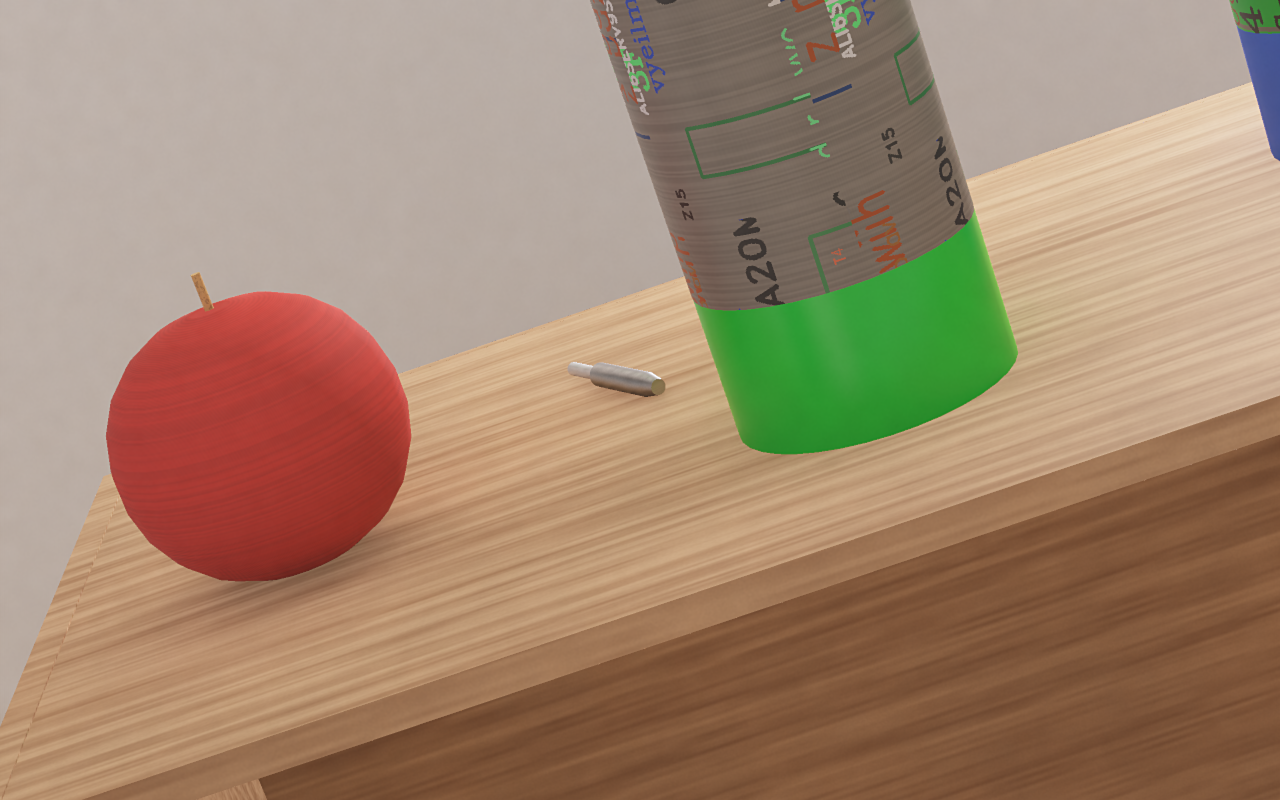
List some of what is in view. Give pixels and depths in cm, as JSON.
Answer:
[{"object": "plug", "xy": [619, 378], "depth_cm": 79.7}]

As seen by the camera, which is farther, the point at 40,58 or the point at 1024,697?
the point at 40,58

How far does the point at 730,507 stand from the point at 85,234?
411.5 cm

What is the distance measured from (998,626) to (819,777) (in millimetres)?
80

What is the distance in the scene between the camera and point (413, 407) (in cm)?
86.2

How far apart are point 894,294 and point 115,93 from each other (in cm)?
417.1

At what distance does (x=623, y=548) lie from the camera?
2.232 feet

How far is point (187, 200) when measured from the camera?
4.810 meters

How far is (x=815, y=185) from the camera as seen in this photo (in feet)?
2.209

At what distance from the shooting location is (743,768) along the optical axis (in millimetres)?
947

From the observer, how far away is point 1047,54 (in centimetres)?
492.2

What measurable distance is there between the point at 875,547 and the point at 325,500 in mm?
155

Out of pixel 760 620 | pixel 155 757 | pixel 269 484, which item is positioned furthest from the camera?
pixel 760 620

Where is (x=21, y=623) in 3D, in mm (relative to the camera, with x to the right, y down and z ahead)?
(-1019, 368, 4590)

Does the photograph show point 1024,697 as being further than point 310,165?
No

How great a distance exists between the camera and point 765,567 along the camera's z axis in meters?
0.637

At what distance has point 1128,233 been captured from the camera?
2.575 feet

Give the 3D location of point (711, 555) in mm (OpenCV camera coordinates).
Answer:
(17, 37, 656)
